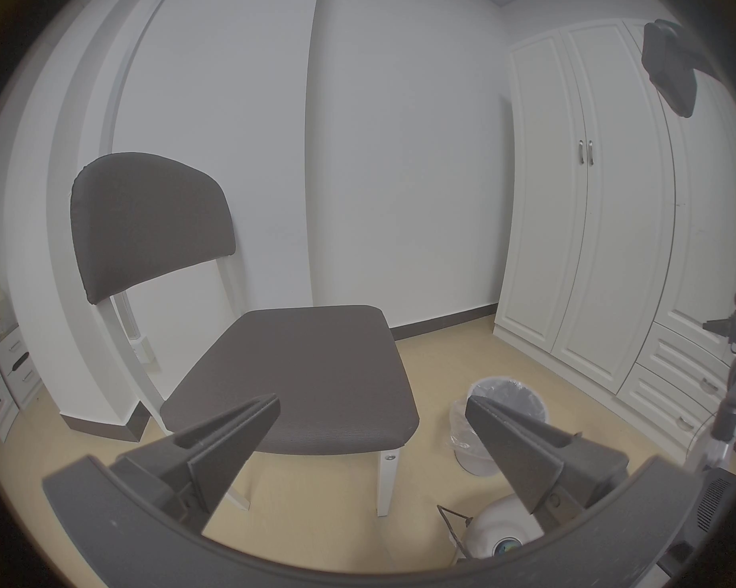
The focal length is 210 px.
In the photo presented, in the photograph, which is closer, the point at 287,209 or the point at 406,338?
the point at 287,209

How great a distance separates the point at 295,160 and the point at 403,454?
3.011 ft

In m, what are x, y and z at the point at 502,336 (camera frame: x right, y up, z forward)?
(0.832, -0.260, 1.118)

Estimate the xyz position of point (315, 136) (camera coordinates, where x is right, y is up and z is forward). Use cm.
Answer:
(-21.1, 62.8, 68.5)

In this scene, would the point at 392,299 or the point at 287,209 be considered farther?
the point at 392,299

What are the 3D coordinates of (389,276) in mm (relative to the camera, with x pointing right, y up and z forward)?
(109, 87, 1015)

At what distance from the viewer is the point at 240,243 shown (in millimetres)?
497

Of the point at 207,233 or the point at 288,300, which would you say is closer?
the point at 207,233

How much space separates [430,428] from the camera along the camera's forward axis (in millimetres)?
622

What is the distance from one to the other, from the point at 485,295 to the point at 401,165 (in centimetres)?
103.9

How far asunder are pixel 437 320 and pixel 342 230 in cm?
78.9

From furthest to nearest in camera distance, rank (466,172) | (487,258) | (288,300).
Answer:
(487,258) → (466,172) → (288,300)

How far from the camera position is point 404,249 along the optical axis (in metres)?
0.993

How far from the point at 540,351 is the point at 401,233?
972mm

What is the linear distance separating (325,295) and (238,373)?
659 millimetres

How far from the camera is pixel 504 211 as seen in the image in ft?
3.827

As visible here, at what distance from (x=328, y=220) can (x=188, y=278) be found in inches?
22.06

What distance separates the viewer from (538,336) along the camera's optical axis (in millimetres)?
872

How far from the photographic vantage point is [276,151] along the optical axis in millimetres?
449

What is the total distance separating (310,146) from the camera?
694 mm

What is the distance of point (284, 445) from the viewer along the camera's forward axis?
7.26 inches

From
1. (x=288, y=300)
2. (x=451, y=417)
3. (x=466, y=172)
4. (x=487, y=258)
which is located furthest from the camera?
(x=487, y=258)

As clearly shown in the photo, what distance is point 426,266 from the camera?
3.532ft
